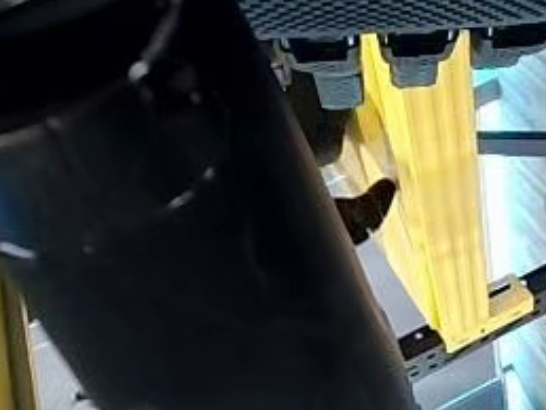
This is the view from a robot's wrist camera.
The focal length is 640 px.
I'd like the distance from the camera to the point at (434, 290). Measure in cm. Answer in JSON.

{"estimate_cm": 48.0}

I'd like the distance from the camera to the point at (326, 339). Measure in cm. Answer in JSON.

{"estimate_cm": 6.2}

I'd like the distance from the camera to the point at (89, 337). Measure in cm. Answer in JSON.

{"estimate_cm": 5.9}

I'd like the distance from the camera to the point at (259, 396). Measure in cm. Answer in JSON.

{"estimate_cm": 6.1}

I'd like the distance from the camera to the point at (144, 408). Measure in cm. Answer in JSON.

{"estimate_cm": 6.2}

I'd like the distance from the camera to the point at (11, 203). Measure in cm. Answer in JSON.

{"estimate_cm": 5.2}

